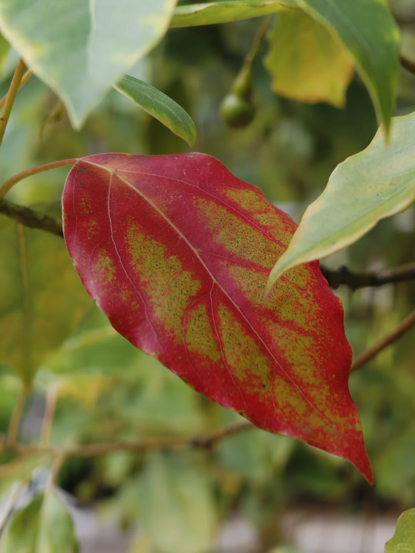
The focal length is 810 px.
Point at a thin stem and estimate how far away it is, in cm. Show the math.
Location: (16, 416)
Opposite edges: (10, 444), (23, 384)
Size in pixels = sqrt((23 - 10)^2 + (444 - 384)^2) = 61 px
True size: about 1.7 cm
Distance = focal length * true size / size in pixels = 810 * 1.7 / 61 = 22.6 cm
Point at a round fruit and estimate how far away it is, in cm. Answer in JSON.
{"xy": [237, 111], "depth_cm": 21.5}
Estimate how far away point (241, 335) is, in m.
0.15
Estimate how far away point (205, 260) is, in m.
0.16
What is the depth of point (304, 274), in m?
0.15
